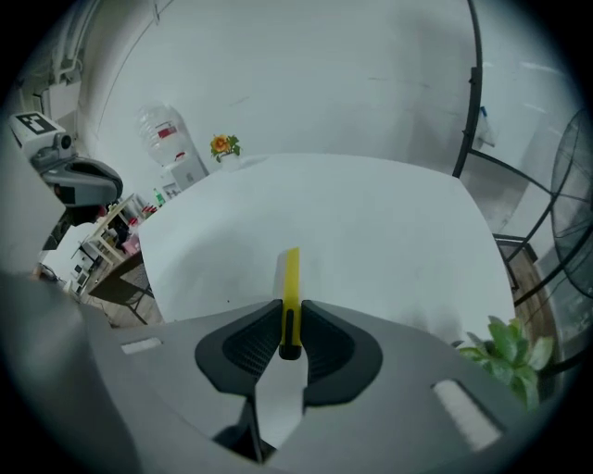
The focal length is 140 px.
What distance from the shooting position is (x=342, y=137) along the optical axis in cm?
65.4

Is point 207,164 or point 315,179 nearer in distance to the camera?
point 315,179

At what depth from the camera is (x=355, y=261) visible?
6.11 inches

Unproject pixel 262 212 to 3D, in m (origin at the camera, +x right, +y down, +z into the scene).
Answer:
(-0.063, -0.041, 0.257)

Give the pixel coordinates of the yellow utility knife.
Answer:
(289,279)

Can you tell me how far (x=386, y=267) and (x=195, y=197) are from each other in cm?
52.3

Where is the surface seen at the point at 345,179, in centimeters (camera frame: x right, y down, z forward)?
(11.3, -12.8, 30.2)

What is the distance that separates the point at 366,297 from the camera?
0.124 m

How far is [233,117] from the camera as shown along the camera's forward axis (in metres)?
0.675

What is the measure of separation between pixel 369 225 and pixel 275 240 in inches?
5.44

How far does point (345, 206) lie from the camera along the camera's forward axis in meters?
0.229

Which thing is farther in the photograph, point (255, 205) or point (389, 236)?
point (255, 205)

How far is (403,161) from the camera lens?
63.5 centimetres

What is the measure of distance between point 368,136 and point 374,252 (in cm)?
76.1

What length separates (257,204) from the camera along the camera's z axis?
0.930ft

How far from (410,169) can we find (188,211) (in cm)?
63.1

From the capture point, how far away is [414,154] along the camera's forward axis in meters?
0.581

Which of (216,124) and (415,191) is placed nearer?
(415,191)
